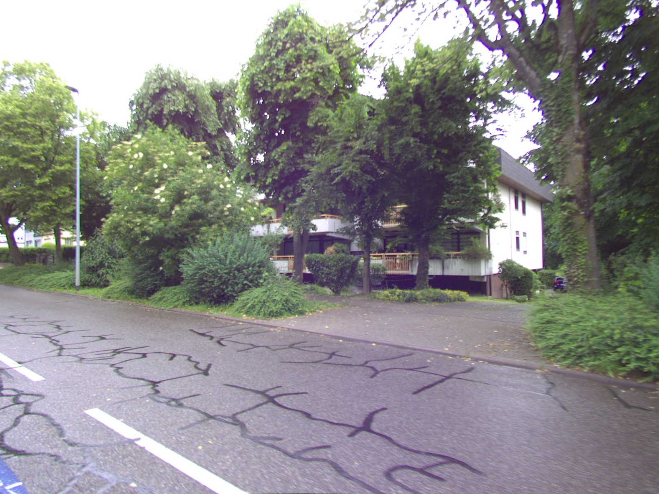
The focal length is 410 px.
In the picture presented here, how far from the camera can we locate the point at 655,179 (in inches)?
364

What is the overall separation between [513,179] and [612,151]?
16745 mm

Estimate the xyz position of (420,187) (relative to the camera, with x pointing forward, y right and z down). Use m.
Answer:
(14.61, 3.19, -2.01)

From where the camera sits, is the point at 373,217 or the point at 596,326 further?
the point at 373,217

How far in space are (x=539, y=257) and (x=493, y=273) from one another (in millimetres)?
14223

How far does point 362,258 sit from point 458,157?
4602mm

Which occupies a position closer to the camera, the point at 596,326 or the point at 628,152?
the point at 596,326

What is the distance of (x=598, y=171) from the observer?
7.16 metres

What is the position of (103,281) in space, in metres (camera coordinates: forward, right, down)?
(17.95, -10.14, 1.53)

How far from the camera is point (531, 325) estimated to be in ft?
27.1

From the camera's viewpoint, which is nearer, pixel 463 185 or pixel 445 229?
pixel 463 185

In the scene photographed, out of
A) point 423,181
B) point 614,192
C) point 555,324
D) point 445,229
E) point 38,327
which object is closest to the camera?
point 555,324

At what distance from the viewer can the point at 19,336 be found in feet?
23.4

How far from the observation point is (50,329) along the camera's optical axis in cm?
814

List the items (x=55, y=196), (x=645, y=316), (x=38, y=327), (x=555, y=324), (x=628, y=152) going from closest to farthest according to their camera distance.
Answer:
1. (x=645, y=316)
2. (x=555, y=324)
3. (x=38, y=327)
4. (x=628, y=152)
5. (x=55, y=196)

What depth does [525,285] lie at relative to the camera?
22.9 meters

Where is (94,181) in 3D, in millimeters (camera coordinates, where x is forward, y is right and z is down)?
(21531, -12724, -3428)

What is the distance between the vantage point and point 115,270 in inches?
703

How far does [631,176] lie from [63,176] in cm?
2204

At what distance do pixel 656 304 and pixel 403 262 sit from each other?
59.6 ft

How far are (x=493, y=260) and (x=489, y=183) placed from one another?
28.3ft

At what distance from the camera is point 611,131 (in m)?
8.82

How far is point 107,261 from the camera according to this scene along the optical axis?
18236 mm
